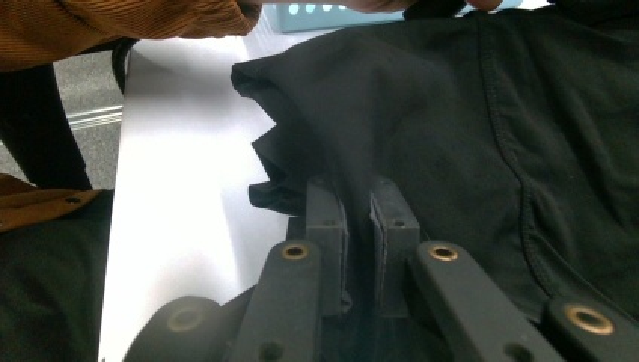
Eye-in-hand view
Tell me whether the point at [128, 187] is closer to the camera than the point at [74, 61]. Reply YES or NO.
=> YES
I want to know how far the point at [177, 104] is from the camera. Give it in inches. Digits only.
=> 9.4
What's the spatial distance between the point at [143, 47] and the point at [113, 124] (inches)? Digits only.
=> 42.4
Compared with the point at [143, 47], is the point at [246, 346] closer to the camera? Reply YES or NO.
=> YES
